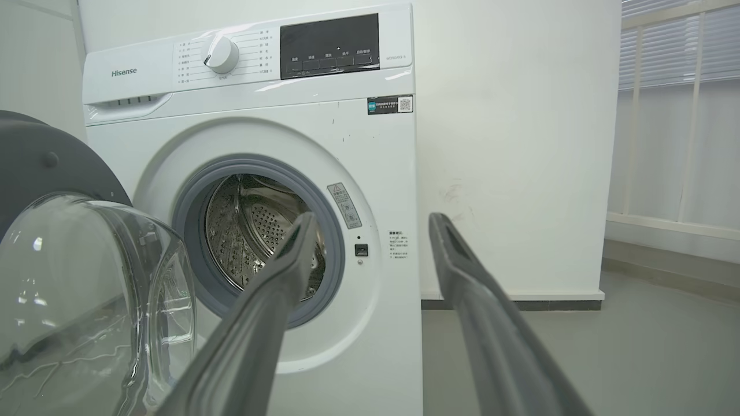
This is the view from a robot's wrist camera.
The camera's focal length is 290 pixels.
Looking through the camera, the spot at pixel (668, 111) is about 1.205 metres away.
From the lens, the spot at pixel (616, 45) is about 0.857 metres away.
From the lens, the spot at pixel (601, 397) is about 0.697 metres away.
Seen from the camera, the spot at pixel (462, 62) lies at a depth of 0.940 metres.
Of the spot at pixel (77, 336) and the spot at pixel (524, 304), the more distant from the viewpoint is the spot at pixel (524, 304).
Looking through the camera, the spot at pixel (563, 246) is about 1.007 metres away.
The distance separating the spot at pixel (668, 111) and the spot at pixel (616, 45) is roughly 0.671 metres.
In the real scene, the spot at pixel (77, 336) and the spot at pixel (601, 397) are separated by 1.063 metres, point to point.
